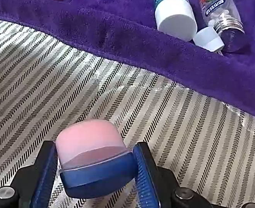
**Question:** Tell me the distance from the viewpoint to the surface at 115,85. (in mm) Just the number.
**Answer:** 184

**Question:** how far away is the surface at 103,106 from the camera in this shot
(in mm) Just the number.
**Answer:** 173

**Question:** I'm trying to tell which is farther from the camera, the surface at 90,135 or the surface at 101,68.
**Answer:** surface at 101,68

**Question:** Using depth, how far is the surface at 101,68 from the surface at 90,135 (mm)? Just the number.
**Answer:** 92

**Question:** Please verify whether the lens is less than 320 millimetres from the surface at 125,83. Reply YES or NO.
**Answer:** YES.

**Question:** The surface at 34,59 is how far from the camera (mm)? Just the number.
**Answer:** 192

